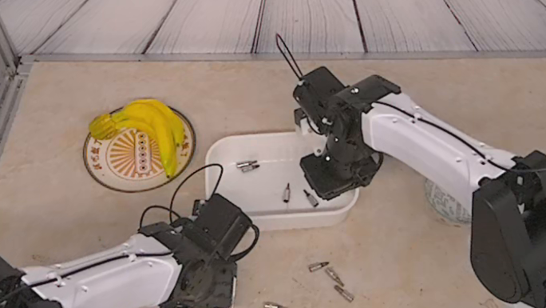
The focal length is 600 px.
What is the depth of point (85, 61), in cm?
124.0
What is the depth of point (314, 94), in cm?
81.2
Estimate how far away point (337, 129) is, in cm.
73.9
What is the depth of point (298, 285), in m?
0.921
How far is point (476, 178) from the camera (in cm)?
58.2
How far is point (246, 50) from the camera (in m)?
1.261
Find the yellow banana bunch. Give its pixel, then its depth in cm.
(167, 129), 103.3 cm
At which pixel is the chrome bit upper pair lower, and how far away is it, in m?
(346, 294), 0.903 m
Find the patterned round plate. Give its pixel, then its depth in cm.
(129, 161), 106.4 cm
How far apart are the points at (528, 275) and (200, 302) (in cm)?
41.1
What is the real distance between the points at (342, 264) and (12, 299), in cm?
56.6
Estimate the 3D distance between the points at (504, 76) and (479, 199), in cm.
71.8
